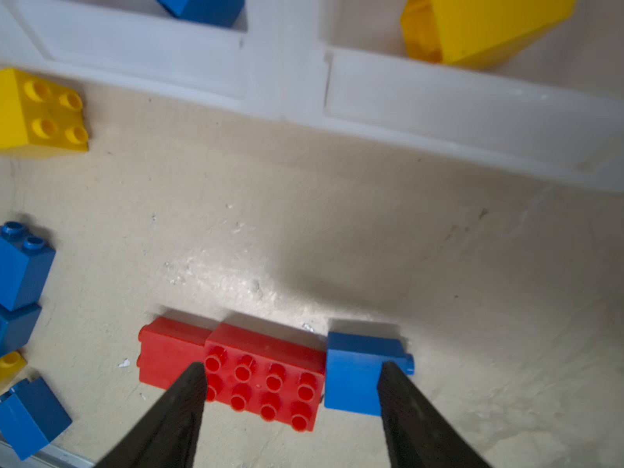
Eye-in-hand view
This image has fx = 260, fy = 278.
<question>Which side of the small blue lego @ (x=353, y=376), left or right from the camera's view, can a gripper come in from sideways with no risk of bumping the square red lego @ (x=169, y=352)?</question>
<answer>right</answer>
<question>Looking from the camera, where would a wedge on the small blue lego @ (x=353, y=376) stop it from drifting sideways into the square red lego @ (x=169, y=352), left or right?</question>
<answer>left</answer>
